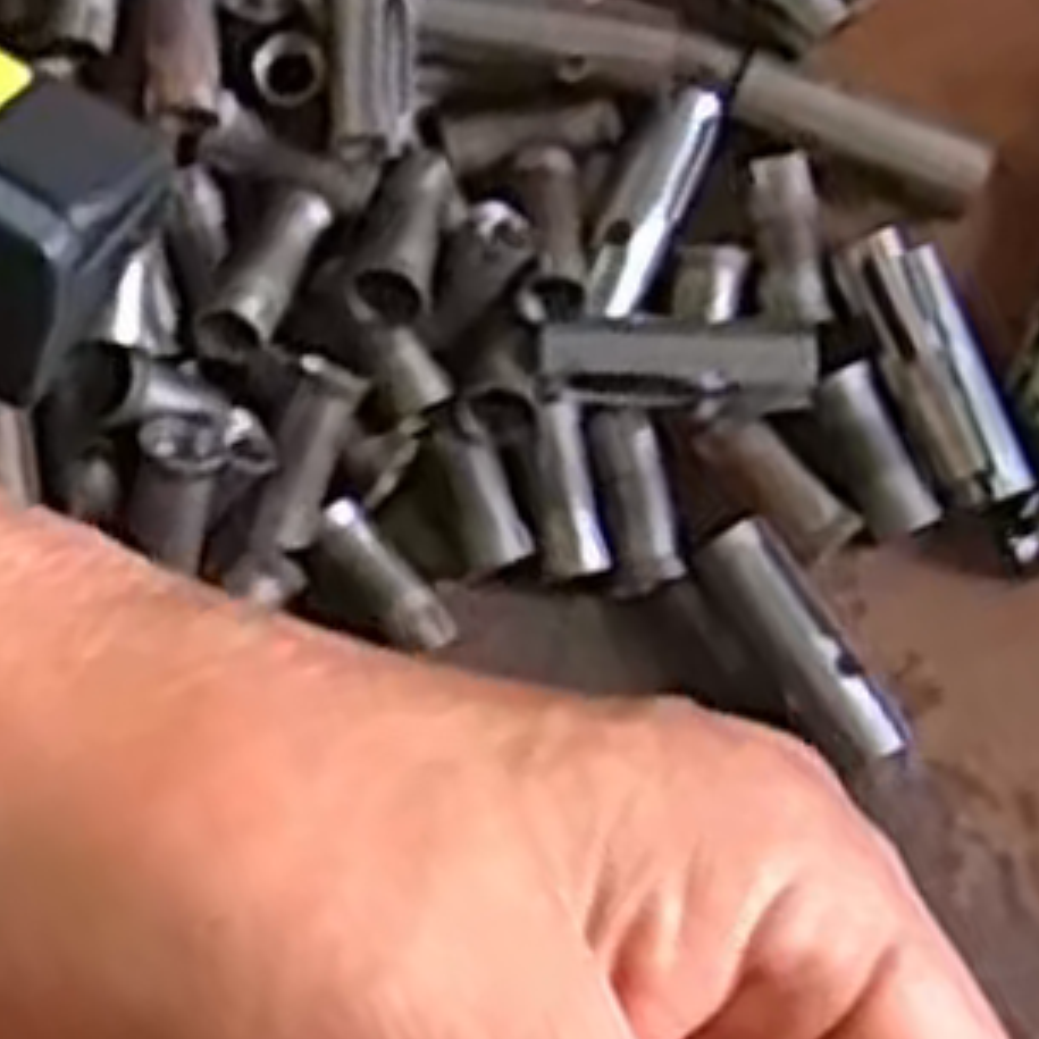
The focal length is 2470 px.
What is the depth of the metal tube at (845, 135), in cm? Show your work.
Edge pixels: (731, 86), (986, 190)
Physical size ≈ 3.9 cm
Size in pixels = sqrt((986 - 731)^2 + (190 - 86)^2) = 275 px
Distance from the camera = focal length * physical size / size in pixels = 2470 * 3.9 / 275 = 35.0 cm
